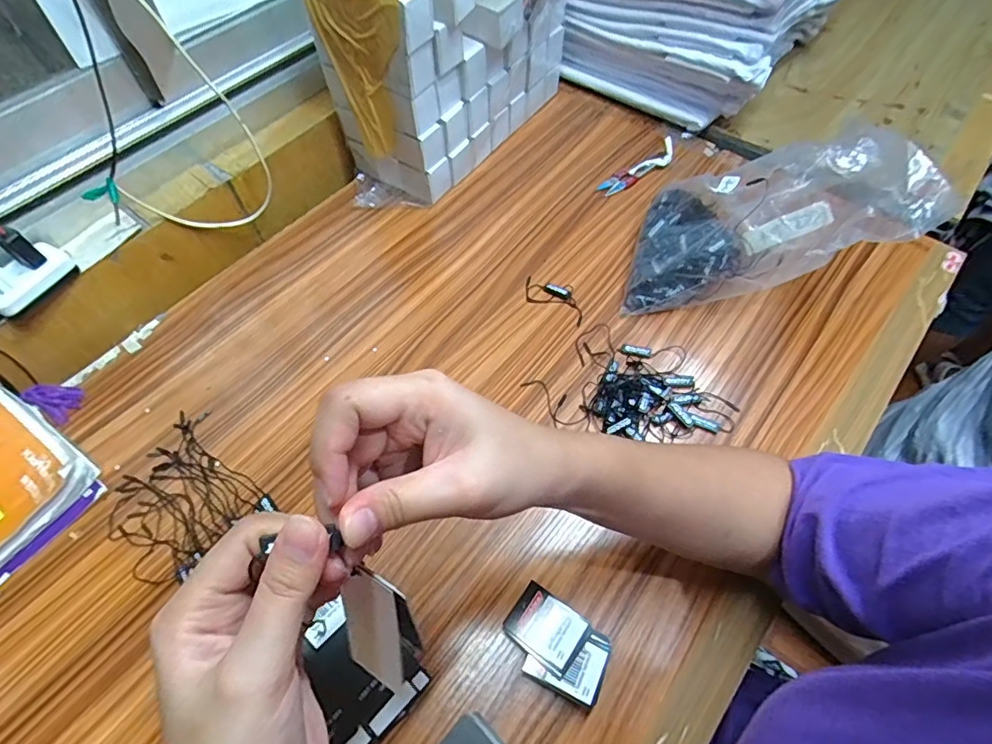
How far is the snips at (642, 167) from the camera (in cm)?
64.3
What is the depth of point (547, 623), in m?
0.37
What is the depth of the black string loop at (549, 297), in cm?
54.4
